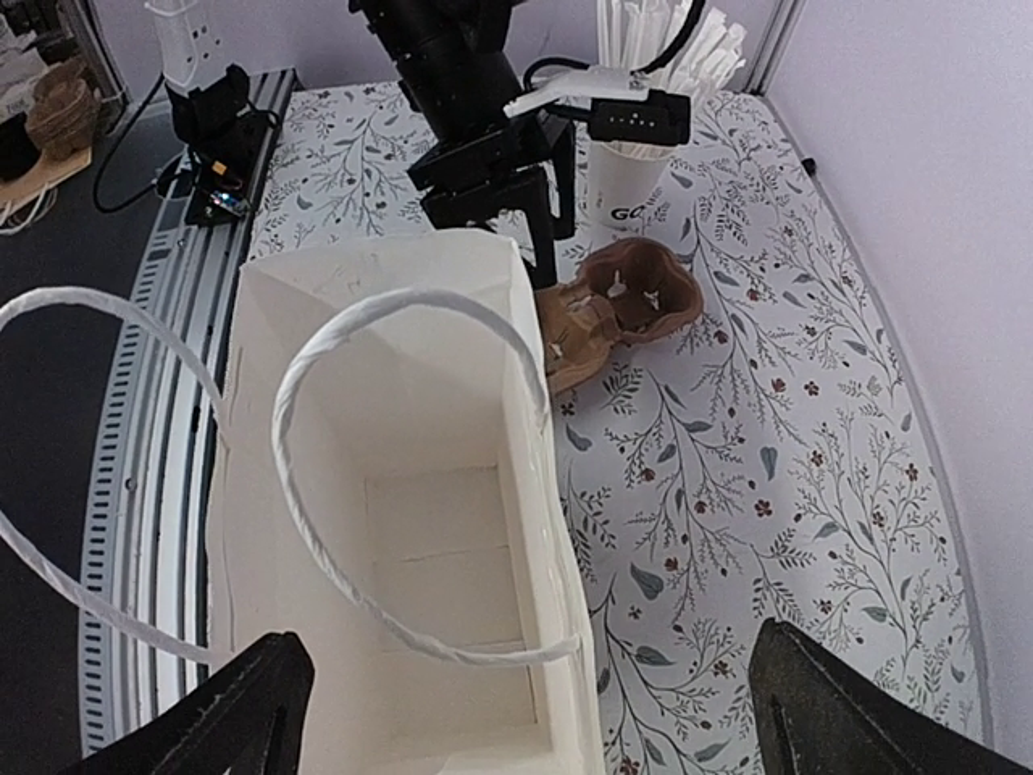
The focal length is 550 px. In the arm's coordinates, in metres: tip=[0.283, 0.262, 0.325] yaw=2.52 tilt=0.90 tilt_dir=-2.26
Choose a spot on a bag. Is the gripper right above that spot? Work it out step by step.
Bag: at (414, 436)
Going straight down, the gripper lands at: (490, 644)
Gap right in the image: about -0.055 m
Gap up in the image: about 0.144 m
Image right, in the arm's axes = (cos(yaw), sin(yaw)) = (cos(2.52), sin(2.52)) = (-0.813, 0.582)
Image up, in the arm's axes = (-sin(yaw), cos(yaw)) = (-0.582, -0.813)
Move = gap right * image right + gap up * image up = -0.055 * (-0.813, 0.582) + 0.144 * (-0.582, -0.813) = (-0.039, -0.149) m
Goal = tip + move = (0.283, 0.262) + (-0.039, -0.149) = (0.244, 0.113) m
Length of the move = sqrt((-0.039)^2 + (-0.149)^2) = 0.154 m
Lined up (within 0.02 m)? 0.154 >= 0.02, so no
